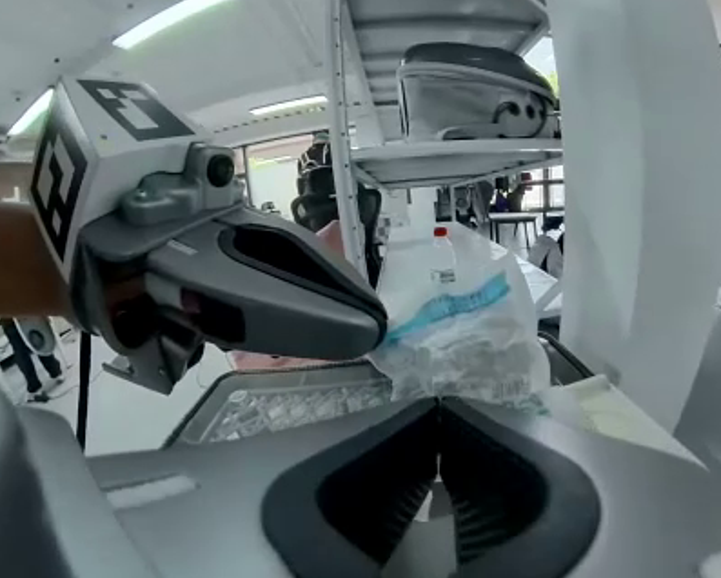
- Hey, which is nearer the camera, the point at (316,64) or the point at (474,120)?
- The point at (474,120) sits closer.
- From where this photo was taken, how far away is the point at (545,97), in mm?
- The camera is 392 mm from the point at (545,97).
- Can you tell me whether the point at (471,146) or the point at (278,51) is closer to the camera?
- The point at (471,146).
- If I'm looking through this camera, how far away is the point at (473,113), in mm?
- About 435 mm.
